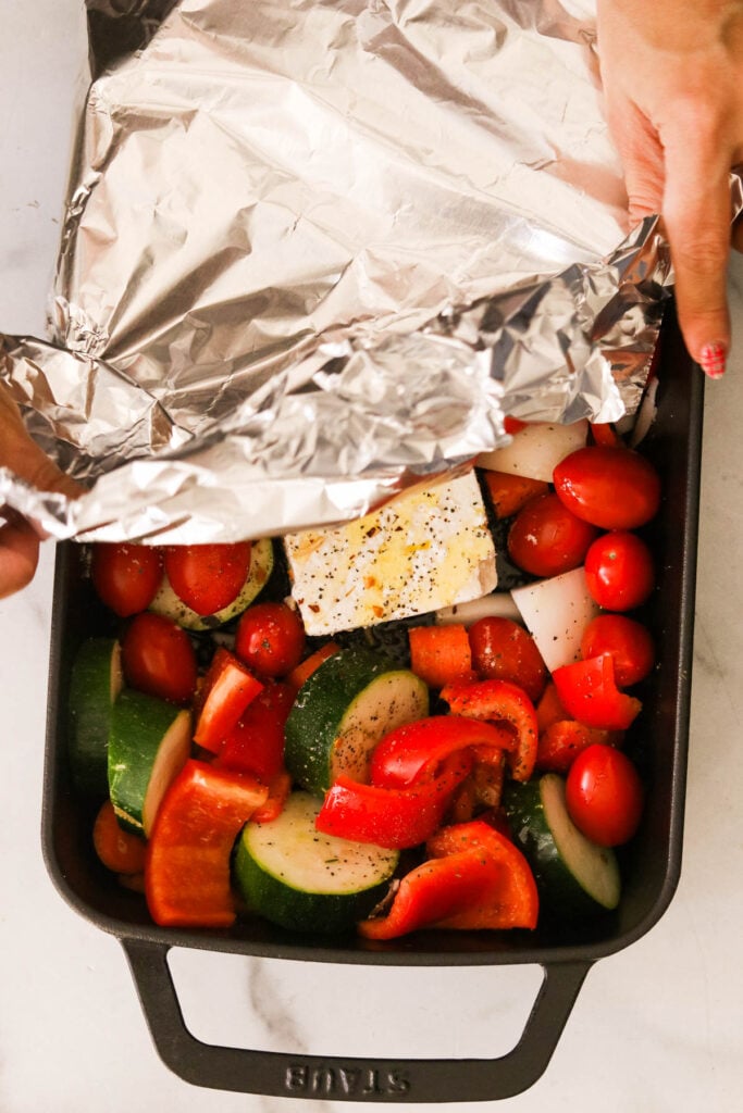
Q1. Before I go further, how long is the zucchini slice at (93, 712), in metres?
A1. 0.051 metres

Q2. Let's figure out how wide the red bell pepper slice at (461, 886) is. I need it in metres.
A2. 0.033 metres

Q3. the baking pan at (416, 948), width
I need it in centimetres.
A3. 21.4 centimetres

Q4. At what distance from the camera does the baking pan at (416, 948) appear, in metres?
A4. 0.497 metres

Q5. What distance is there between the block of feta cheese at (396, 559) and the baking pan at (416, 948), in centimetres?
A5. 12.8 centimetres

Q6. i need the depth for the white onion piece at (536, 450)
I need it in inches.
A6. 21.0 inches

